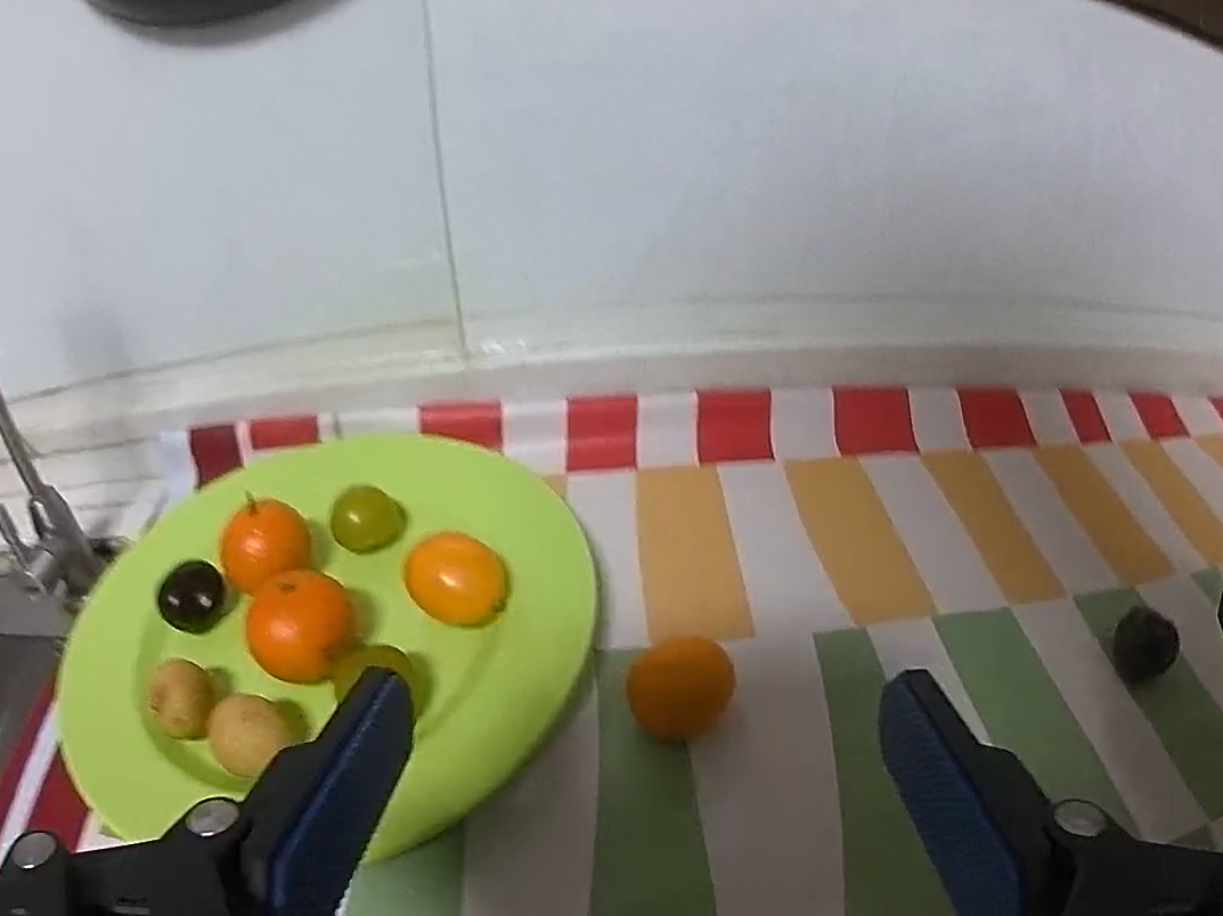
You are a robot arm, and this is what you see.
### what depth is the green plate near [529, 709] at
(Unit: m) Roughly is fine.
0.20 m

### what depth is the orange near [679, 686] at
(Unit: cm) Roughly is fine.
20 cm

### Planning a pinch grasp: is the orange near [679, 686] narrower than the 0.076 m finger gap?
Yes

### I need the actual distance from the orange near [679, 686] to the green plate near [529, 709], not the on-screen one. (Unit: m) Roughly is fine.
0.04 m

